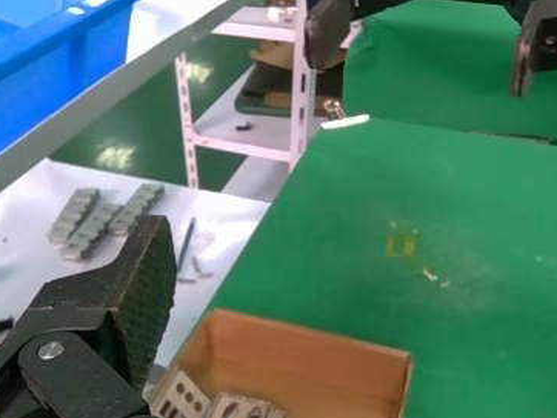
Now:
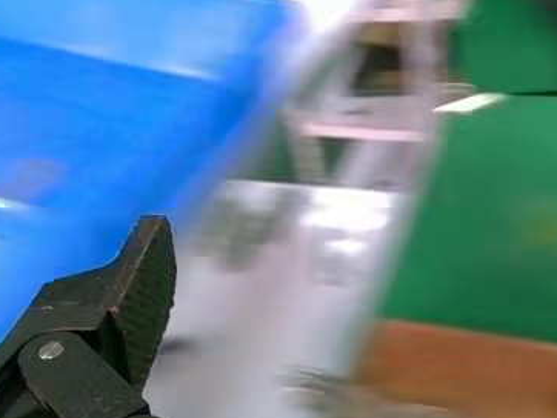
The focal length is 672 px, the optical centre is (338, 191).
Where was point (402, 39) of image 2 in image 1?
[294, 63]
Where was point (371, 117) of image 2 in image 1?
[253, 133]
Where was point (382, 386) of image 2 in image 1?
[207, 374]
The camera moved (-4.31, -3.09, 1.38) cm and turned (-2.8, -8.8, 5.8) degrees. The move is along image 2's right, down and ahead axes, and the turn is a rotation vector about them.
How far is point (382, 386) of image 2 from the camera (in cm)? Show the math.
Match in image 1: (207, 374)
Lens distortion: small
Corrected for the turn = (207, 374) rotated by (2.8, 8.8, -5.8) degrees = (329, 343)
Disparity in x = 329 - 382 = -53 px
Pixels from centre = 329 - 338 = -9 px
Depth = (focal length * move right - pixels from centre * move ahead) / disparity = (672 * (-4.31) - (-9) * 1.38) / (-53) = (-2896.32 - (-12.42)) / (-53) = -2883.9 / (-53) = 54.4 cm
